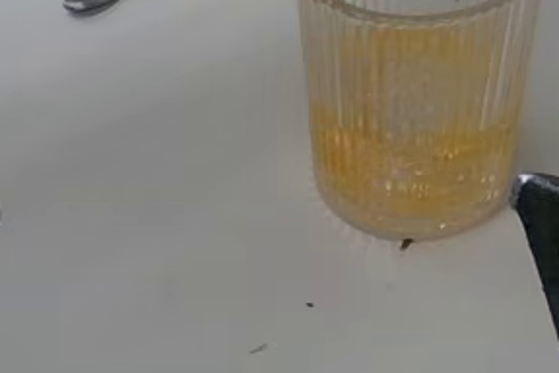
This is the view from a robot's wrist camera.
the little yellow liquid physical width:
6.3 centimeters.
